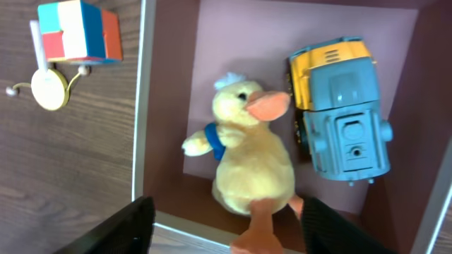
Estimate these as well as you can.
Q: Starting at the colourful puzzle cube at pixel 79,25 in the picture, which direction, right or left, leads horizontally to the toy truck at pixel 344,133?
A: Right
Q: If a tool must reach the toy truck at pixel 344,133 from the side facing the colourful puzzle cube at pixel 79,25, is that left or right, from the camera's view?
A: Left
